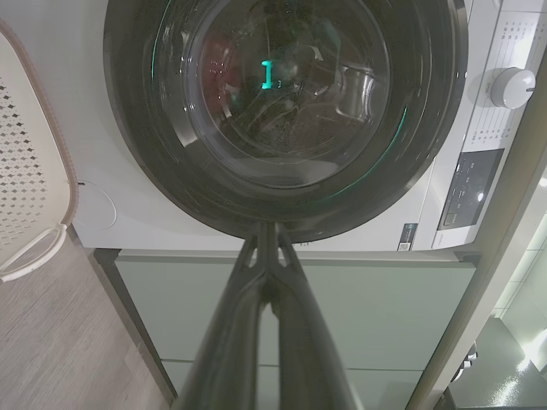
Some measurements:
> depth of the door seen at <424, 114>
Round it.
38 centimeters.
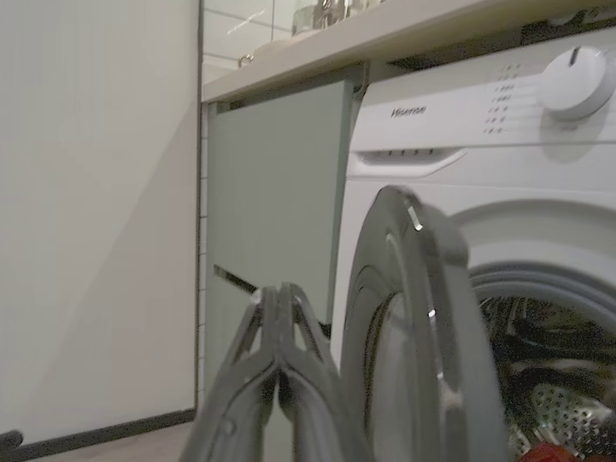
> depth of the surface at <575, 281>
Round it.
38 centimeters.
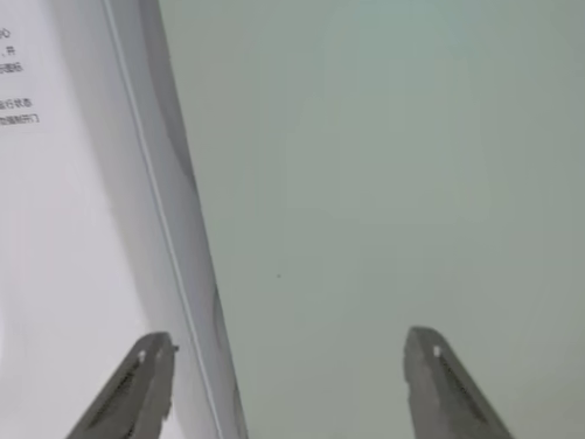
> depth of the surface at <339, 323>
Round it.
29 centimeters.
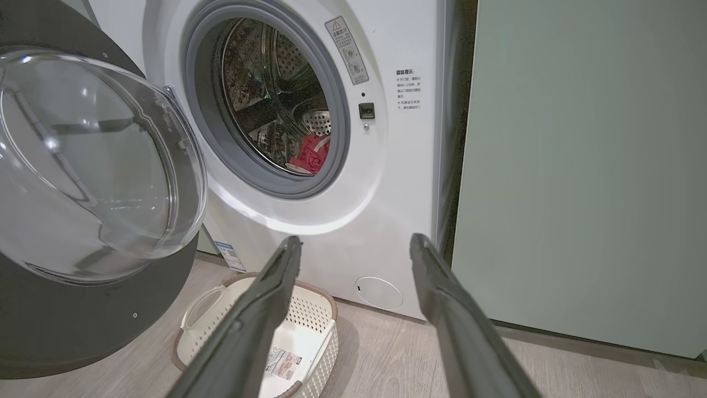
> depth of the clothes seen at <310, 154>
Round it.
64 centimeters.
